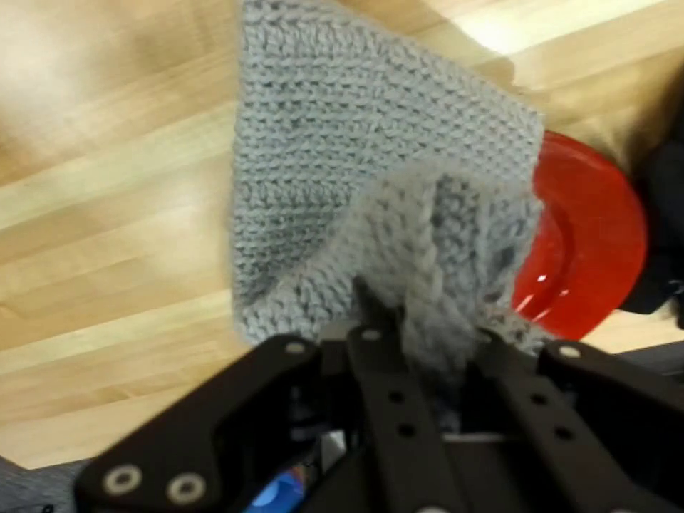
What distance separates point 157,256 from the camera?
0.34 metres

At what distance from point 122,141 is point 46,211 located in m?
0.08

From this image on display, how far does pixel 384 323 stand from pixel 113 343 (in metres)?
0.34

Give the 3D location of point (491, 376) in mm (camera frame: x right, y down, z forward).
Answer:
(29, 24, 106)

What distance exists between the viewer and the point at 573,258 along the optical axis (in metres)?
0.34

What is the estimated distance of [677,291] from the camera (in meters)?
0.36

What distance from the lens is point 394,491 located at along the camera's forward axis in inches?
2.84

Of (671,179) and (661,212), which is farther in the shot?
(661,212)

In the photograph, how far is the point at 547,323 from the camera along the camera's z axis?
1.249ft

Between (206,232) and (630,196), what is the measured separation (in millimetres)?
245

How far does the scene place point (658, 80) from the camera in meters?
0.28

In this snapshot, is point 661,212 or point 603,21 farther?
point 661,212

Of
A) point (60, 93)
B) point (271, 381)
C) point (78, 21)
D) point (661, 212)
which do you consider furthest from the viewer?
point (661, 212)

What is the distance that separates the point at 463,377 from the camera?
0.399 feet

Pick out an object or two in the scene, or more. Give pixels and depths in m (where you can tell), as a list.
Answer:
- red plate (592,234): 0.318 m
- grey knitted cloth (373,157)

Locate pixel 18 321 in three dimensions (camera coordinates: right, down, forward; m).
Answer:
(-0.245, 0.050, 0.379)

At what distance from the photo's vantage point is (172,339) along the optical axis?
40.9 cm
